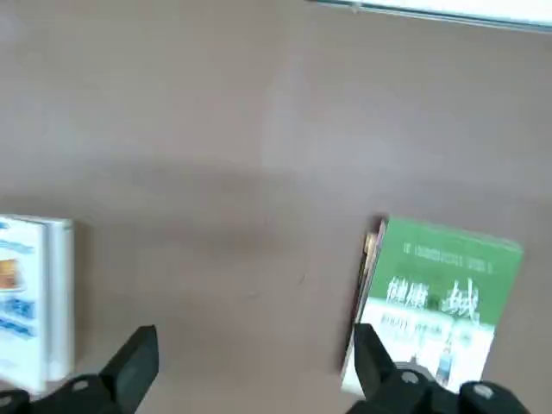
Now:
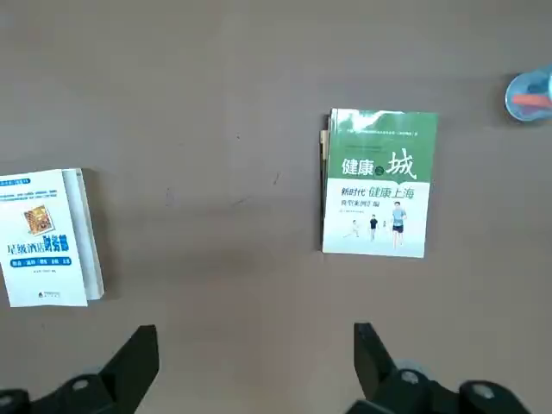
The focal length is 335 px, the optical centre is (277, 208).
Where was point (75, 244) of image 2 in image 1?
[45, 315]
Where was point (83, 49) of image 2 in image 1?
[102, 83]
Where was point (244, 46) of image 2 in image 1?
[294, 115]
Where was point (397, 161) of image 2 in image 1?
[458, 292]
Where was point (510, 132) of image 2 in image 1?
out of view
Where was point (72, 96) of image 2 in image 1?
[78, 134]
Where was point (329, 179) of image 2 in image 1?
[369, 300]
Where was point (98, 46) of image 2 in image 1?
[121, 83]
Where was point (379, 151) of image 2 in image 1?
[438, 277]
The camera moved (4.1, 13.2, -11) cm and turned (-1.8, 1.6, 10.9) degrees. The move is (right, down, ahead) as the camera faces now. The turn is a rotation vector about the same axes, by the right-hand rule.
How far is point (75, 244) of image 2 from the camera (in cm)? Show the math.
Same point in image 1: (45, 315)
Lens distortion: small
Corrected for the turn = (45, 315) rotated by (1.8, -1.6, -10.9) degrees = (58, 348)
Parallax in y = 348 - 244 = 104 px
Pixels from centre = 348 - 208 = 140 px
Depth = (focal length · move down - pixels from centre · move ahead) / parallax = (335 · 13.2 - 140 · (-11)) / 104 = (4422 - (-1540)) / 104 = 5962 / 104 = 57.3 cm
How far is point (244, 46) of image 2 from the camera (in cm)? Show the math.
Same point in image 1: (294, 115)
Lens distortion: small
Corrected for the turn = (294, 115) rotated by (1.8, -1.6, -10.9) degrees = (266, 103)
Parallax in y = 103 - 46 = 57 px
Pixels from centre = 103 - 208 = -105 px
Depth = (focal length · move down - pixels from centre · move ahead) / parallax = (335 · 13.2 - (-105) · (-11)) / 57 = (4422 - 1155) / 57 = 3267 / 57 = 57.3 cm
